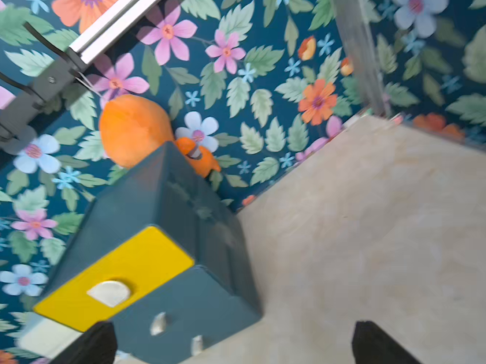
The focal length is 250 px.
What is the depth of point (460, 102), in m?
0.387
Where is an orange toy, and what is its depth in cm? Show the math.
Location: (203, 162)
Endpoints: (184, 137), (210, 171)
Apparent size = √((210 − 184)² + (171 − 137)²) = 43 px
True size ≈ 8.5 cm
Depth = focal length × true size ÷ apparent size = 250 × 8.5 ÷ 43 = 49.4 cm
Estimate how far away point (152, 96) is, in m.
0.441
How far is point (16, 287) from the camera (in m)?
0.574
